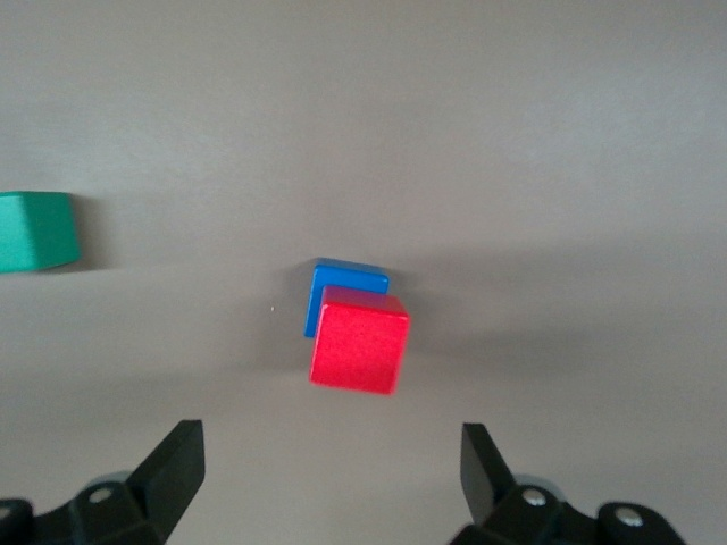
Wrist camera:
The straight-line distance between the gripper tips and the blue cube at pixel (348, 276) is 5 inches.
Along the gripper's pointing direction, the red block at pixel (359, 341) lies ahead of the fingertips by 3 inches.
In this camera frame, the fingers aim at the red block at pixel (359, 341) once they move up.
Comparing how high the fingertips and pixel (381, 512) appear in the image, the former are higher.
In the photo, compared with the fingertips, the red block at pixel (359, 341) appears higher.
